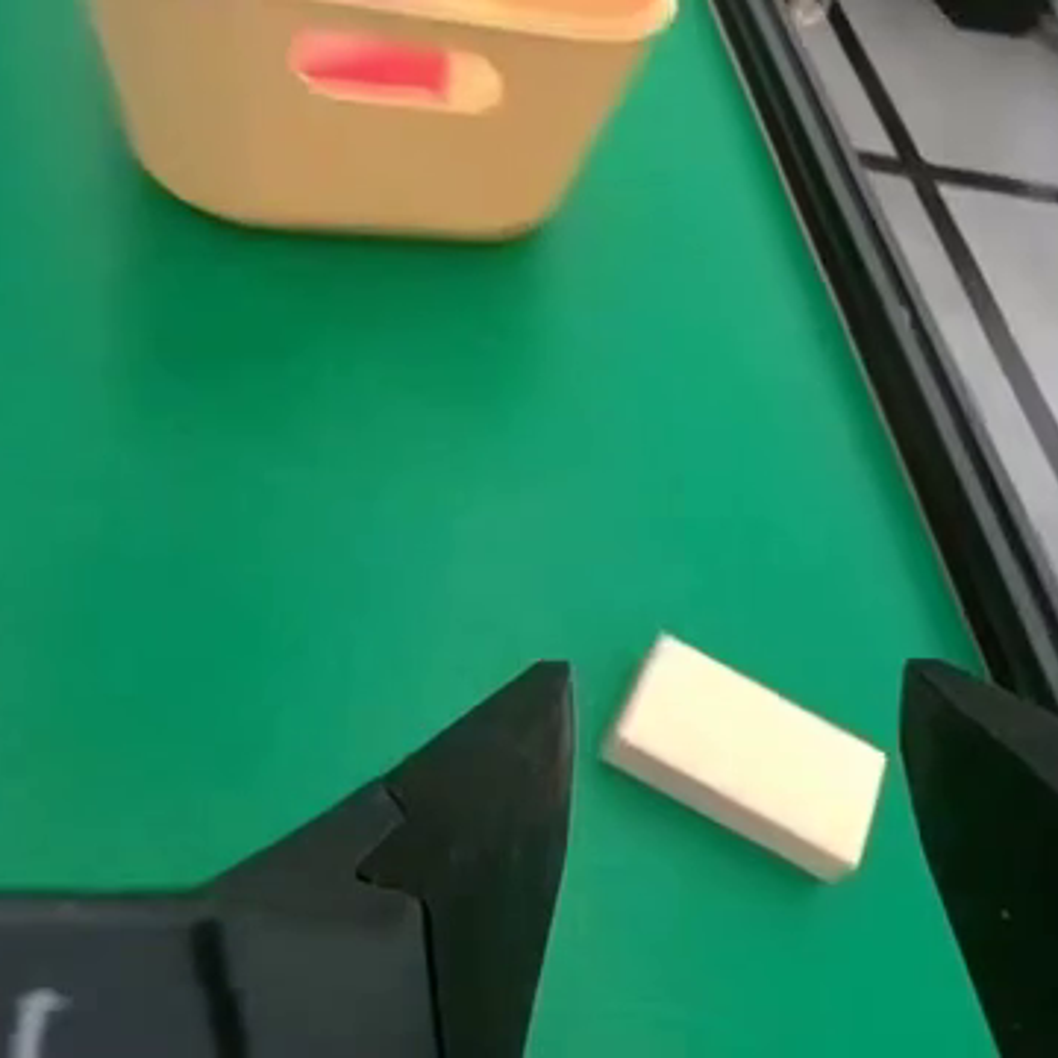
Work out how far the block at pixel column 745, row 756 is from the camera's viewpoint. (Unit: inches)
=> Estimated at 8.4 in.
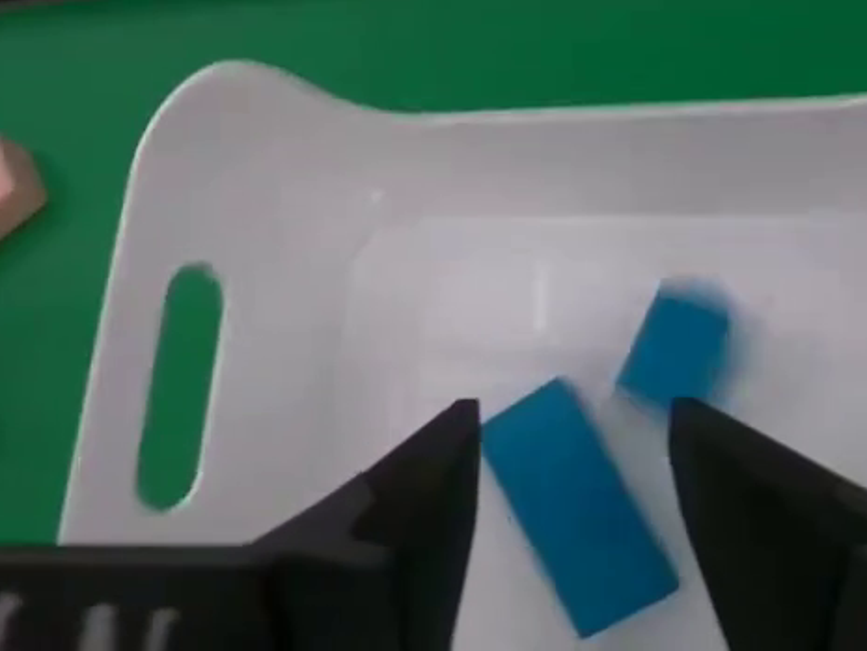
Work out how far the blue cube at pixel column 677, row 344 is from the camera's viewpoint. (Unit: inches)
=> Estimated at 5.8 in.
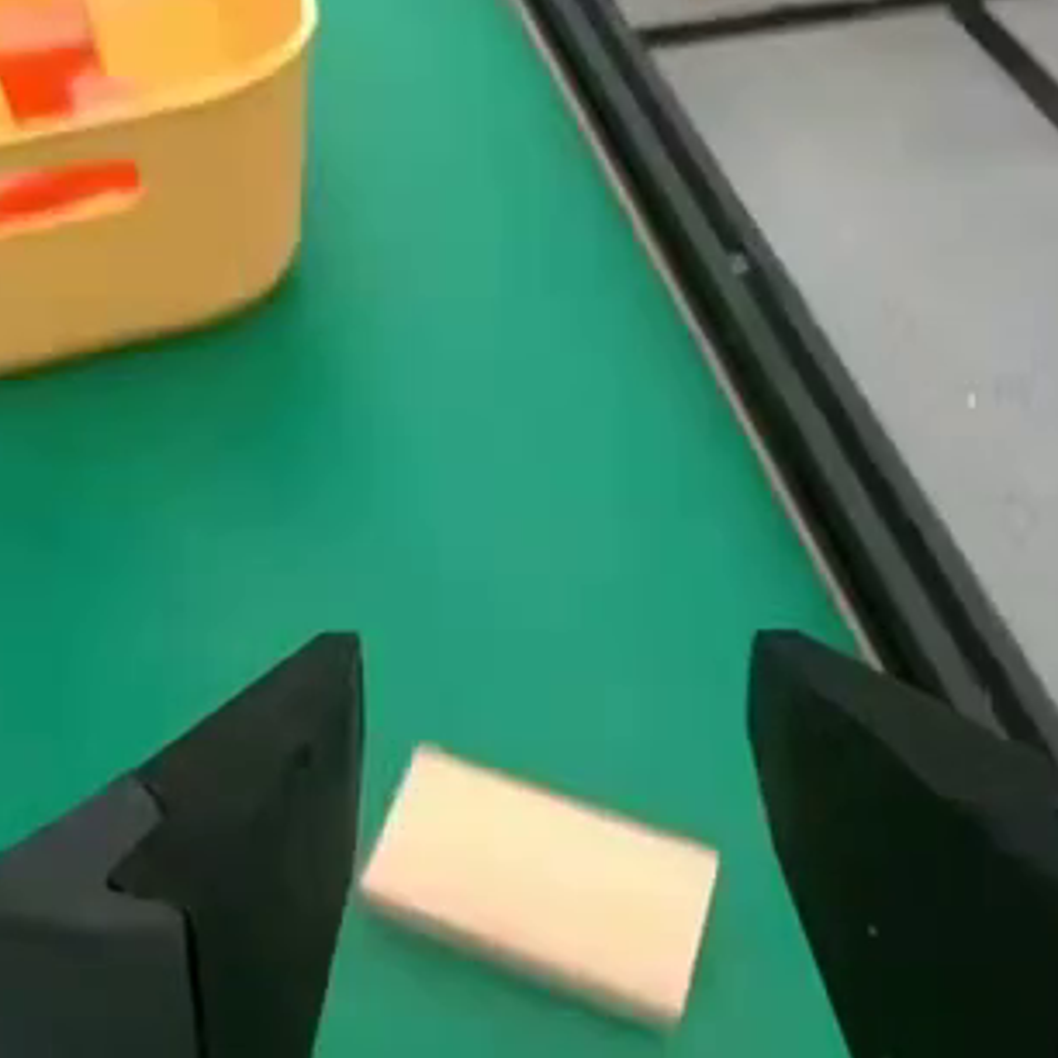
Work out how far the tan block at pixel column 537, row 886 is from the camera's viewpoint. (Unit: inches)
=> Estimated at 8.0 in.
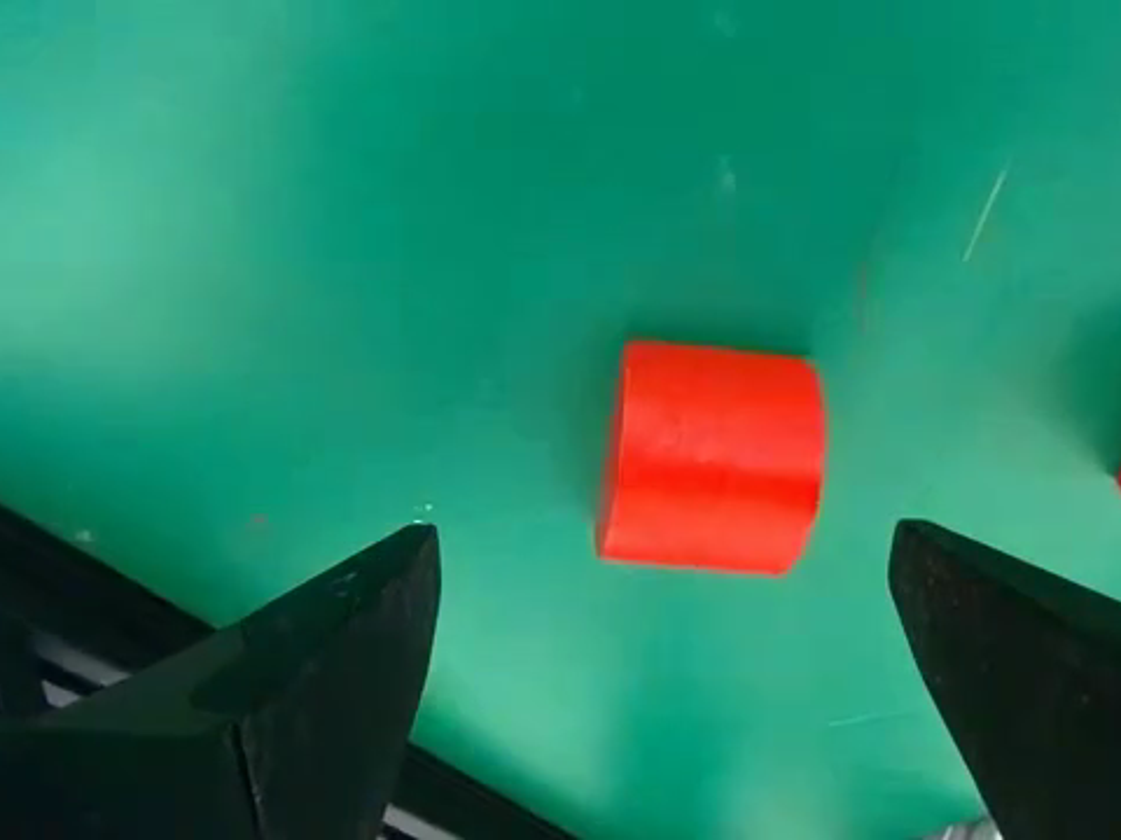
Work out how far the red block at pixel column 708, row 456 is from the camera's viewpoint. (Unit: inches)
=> Estimated at 4.1 in.
